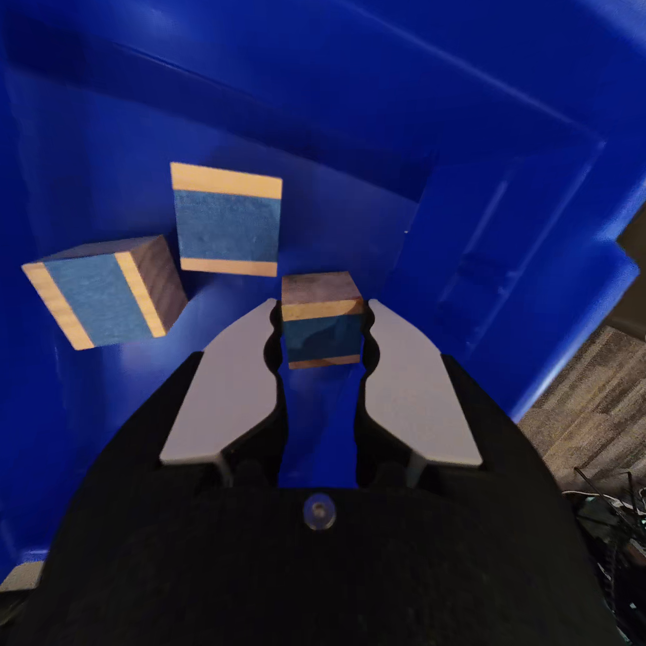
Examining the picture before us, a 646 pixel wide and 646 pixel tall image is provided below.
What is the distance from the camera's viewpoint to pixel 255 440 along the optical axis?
0.067 meters

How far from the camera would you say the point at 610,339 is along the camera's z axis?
1.280 meters

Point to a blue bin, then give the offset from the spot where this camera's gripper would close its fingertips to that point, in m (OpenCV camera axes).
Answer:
(454, 140), offset (0.052, -0.061, -0.039)

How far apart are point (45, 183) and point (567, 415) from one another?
213.2 cm

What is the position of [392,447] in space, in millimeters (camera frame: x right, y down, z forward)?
(17, 31, 67)

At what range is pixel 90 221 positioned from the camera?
0.431ft

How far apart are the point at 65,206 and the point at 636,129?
0.206m

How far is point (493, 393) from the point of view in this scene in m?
0.097

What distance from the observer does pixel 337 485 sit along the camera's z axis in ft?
0.686

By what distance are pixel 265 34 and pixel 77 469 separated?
0.920 feet

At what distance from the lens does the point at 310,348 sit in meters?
0.139

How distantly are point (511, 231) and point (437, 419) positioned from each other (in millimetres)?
74

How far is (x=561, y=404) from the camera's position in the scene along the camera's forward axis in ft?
4.805

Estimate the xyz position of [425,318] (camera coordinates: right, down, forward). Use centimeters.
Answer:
(5.1, -0.2, 13.4)

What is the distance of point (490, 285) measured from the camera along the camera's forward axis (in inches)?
4.03

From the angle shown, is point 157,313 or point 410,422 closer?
point 410,422

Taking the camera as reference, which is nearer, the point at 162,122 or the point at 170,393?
the point at 170,393

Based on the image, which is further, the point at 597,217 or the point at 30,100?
the point at 30,100
